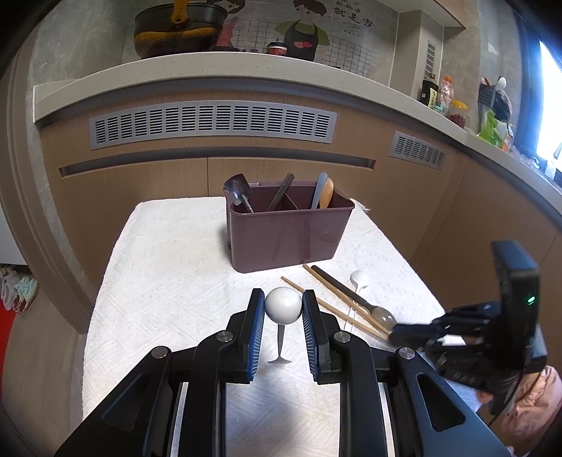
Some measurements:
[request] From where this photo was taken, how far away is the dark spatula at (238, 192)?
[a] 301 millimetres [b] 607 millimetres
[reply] [a]
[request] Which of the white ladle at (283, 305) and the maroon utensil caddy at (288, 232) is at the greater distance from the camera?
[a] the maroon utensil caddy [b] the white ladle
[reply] [a]
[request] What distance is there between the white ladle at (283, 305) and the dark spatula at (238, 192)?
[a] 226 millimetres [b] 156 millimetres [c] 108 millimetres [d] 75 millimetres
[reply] [a]
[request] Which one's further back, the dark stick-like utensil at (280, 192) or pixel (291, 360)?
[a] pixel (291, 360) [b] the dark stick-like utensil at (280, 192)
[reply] [b]
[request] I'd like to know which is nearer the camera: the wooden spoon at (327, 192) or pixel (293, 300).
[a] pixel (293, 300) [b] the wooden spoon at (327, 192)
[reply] [a]
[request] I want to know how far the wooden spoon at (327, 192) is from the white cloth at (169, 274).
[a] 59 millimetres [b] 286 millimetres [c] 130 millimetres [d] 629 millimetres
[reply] [b]
